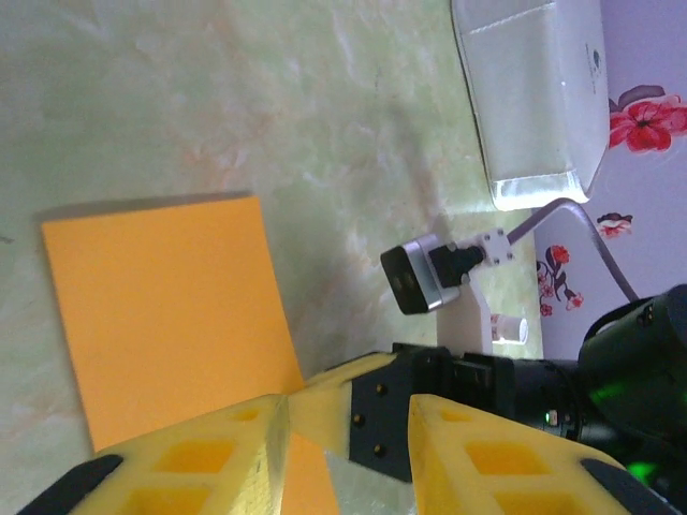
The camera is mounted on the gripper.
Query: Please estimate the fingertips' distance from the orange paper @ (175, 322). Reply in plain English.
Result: Distance from the claw tips to the orange paper @ (175, 322) is estimated at 118 mm.
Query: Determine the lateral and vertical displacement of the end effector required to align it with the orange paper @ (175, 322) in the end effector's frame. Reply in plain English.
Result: To line the gripper up with the orange paper @ (175, 322) in its own frame, it should move 77 mm to the left and 43 mm down.
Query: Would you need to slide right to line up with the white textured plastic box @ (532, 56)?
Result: Yes
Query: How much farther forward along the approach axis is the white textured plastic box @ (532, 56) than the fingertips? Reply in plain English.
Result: Along where the gripper points, the separation between its tips and the white textured plastic box @ (532, 56) is 363 mm.
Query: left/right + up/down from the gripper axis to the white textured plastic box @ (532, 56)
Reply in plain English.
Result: The sideways and vertical offset from the gripper's axis to the white textured plastic box @ (532, 56) is 167 mm to the right and 46 mm up.
